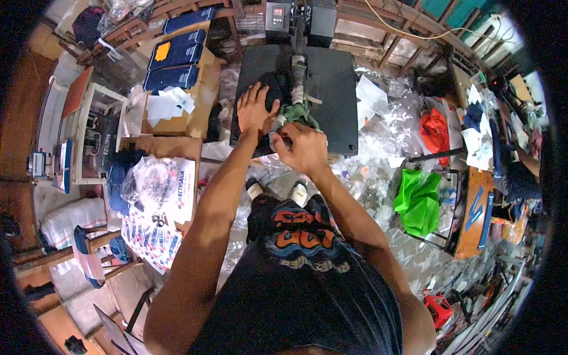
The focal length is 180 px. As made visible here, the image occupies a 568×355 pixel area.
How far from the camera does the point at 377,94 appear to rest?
138.1 centimetres

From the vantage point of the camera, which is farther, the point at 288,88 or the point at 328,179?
the point at 288,88

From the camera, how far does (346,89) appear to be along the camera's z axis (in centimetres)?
53.2

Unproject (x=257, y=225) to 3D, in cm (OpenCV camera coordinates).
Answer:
(-7.8, 14.3, 52.6)

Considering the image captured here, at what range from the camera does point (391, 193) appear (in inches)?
55.25

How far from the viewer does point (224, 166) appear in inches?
15.23

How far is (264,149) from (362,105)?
120.9 cm

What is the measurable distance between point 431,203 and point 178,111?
6.528 ft

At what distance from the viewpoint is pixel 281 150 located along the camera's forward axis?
1.331 feet

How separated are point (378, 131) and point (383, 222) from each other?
0.782m

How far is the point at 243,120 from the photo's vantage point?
47.6 centimetres

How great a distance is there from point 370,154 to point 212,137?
1.283m

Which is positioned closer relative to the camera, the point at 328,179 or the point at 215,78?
the point at 328,179

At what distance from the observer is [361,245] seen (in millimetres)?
345

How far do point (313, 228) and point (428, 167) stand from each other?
4.371 feet

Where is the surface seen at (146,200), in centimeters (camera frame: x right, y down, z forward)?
(-60.4, 10.6, 63.1)

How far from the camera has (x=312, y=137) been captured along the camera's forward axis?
39.4cm

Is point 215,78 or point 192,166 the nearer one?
point 192,166

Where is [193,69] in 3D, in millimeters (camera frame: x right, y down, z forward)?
(-483, -583, 763)

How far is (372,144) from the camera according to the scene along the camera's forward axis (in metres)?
1.378

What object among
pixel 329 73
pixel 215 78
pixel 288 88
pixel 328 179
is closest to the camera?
pixel 328 179

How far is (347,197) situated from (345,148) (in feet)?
0.711

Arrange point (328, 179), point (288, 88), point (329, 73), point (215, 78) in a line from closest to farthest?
1. point (328, 179)
2. point (288, 88)
3. point (329, 73)
4. point (215, 78)
